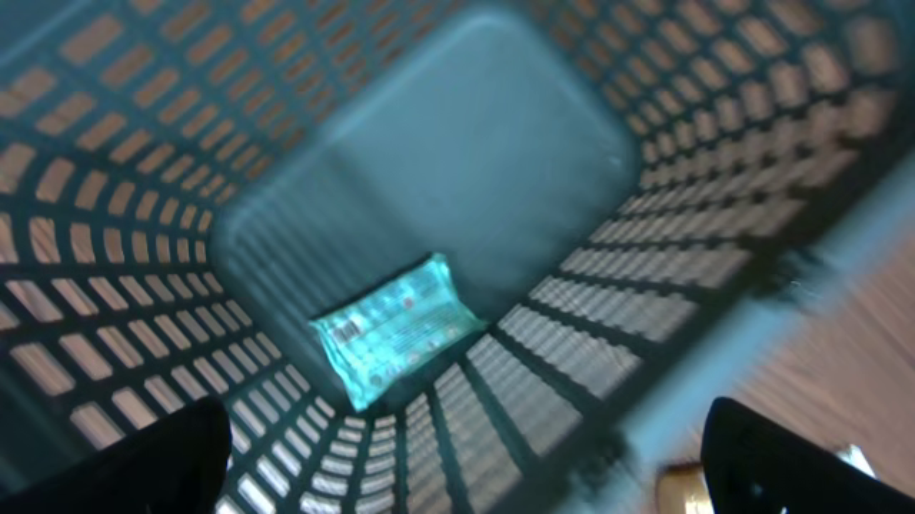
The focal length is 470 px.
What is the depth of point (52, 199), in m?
0.239
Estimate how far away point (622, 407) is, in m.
0.184
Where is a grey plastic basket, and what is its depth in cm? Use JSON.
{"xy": [631, 150], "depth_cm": 42.2}
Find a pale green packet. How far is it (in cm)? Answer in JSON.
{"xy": [392, 329], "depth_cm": 38.6}
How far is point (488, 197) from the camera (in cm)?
41.9
